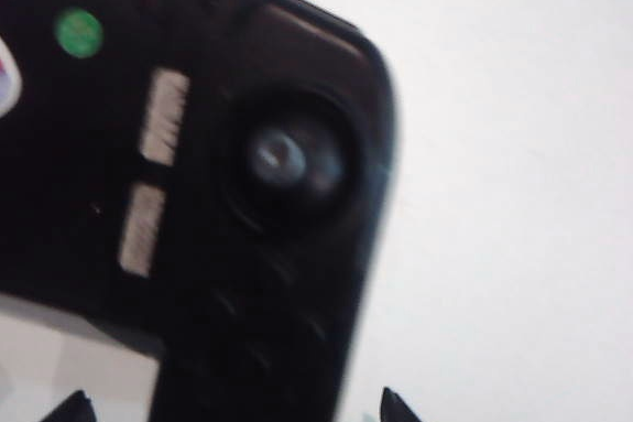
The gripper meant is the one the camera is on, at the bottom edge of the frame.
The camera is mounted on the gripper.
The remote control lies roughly 5.6 cm from the fingertips.
